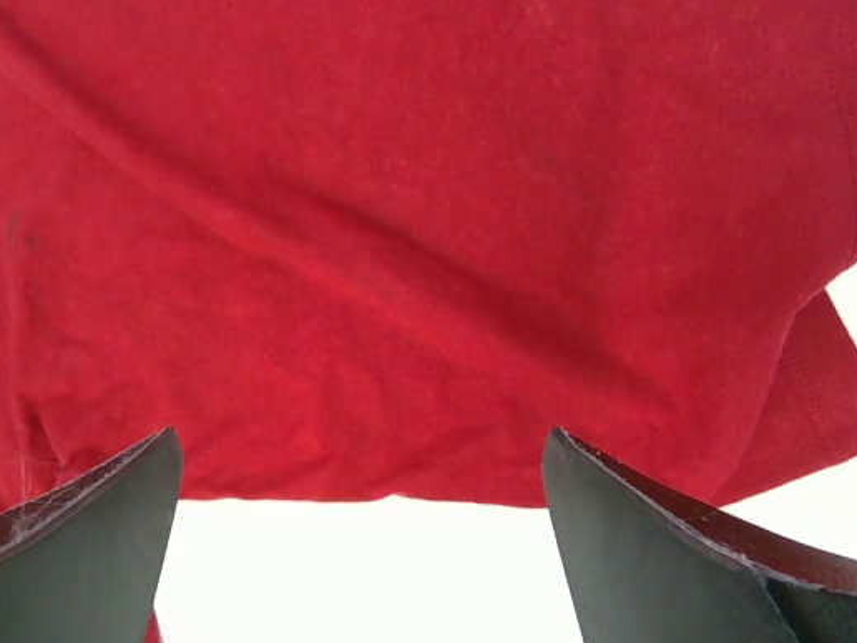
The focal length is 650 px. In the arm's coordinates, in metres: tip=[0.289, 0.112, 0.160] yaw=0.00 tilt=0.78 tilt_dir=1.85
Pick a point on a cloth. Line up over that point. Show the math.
Cloth: pixel (361, 223)
Spot straight below the gripper: (449, 366)
Offset right in the picture ≈ -0.040 m
Offset up in the picture ≈ 0.063 m
Picture right, in the arm's axes = (cos(yaw), sin(yaw)) = (cos(0.00), sin(0.00)) = (1.000, 0.000)
Picture up, in the arm's axes = (-sin(yaw), cos(yaw)) = (0.000, 1.000)
Move = offset right × picture right + offset up × picture up = -0.040 × (1.000, 0.000) + 0.063 × (0.000, 1.000) = (-0.040, 0.063) m
Goal = tip + move = (0.289, 0.112) + (-0.040, 0.063) = (0.249, 0.175) m
Length of the move = √((-0.040)² + 0.063²) = 0.075 m
Lined up to begin with (within 0.02 m)? 0.075 ≥ 0.02, so no
